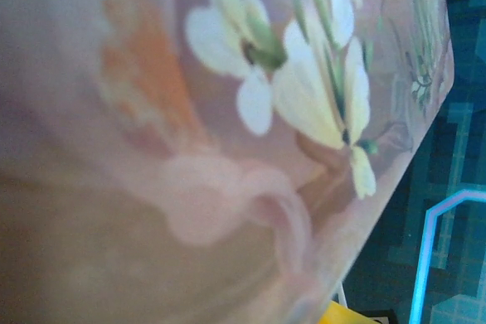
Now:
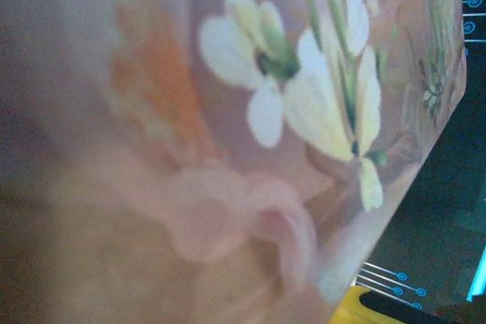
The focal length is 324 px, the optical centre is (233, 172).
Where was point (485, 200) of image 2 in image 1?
[410, 235]
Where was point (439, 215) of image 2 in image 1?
[374, 253]
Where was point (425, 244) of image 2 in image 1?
[366, 281]
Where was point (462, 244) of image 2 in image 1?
[397, 278]
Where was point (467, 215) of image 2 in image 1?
[397, 251]
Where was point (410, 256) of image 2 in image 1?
[355, 294]
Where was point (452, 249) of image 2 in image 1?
[389, 284]
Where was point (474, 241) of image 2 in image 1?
[406, 274]
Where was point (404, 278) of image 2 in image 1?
hidden
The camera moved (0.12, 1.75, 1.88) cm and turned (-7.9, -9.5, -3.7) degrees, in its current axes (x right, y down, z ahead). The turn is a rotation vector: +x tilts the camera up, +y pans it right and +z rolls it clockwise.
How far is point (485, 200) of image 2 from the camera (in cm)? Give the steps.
In image 1: (410, 235)
Lens distortion: small
With the camera's turn undone = (410, 235) rotated by (7.9, 9.5, 3.7) degrees = (479, 208)
Parallax in y = 208 - 200 = 8 px, too small to triangulate
Depth by eye ≈ 53.4 cm
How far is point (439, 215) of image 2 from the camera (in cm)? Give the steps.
In image 1: (374, 253)
Lens distortion: small
With the camera's turn undone = (374, 253) rotated by (7.9, 9.5, 3.7) degrees = (434, 223)
Parallax in y = 223 - 215 = 8 px, too small to triangulate
Depth by eye ≈ 58.2 cm
